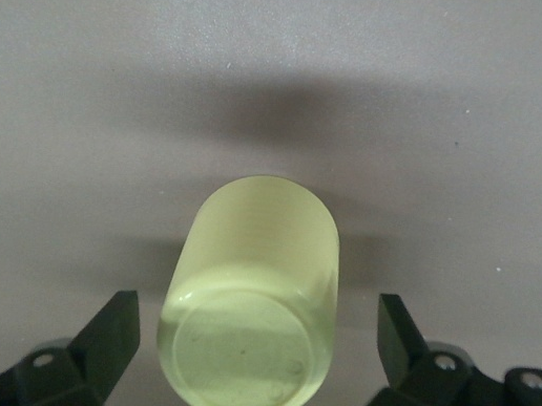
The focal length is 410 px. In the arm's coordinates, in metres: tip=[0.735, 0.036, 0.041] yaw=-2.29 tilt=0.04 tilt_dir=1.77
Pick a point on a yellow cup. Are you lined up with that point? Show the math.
Yellow cup: at (248, 316)
Going straight down, the gripper lands at: (262, 303)
Error right in the image ≈ 0.000 m
Error up in the image ≈ 0.017 m (as if seen from straight overhead; perspective puts the point's pixel below the landing spot)
Image right, in the arm's axes = (cos(yaw), sin(yaw)) = (cos(-2.29), sin(-2.29)) = (-0.659, -0.752)
Image up, in the arm's axes = (-sin(yaw), cos(yaw)) = (0.752, -0.659)
Move = error right * image right + error up * image up = 0.000 * (-0.659, -0.752) + 0.017 * (0.752, -0.659) = (0.013, -0.011) m
New position = tip + move = (0.735, 0.036) + (0.013, -0.011) = (0.748, 0.025) m
Length of the move = sqrt(0.013^2 + (-0.011)^2) = 0.017 m
Lined up (within 0.02 m)? 0.017 < 0.02, so yes
